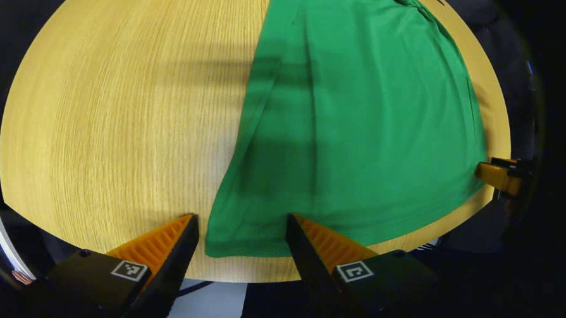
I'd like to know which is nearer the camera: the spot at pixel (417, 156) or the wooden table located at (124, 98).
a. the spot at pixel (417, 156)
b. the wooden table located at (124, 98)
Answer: b.
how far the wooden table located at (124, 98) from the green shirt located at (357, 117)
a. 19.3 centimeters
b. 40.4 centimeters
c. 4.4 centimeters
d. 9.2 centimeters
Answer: a.
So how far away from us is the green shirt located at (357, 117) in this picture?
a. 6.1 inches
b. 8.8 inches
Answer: a.
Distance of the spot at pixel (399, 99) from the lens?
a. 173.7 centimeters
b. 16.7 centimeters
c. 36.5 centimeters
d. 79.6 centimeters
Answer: b.
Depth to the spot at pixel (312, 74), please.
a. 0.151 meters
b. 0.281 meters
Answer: a.
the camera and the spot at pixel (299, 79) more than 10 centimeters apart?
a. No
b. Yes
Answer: b.
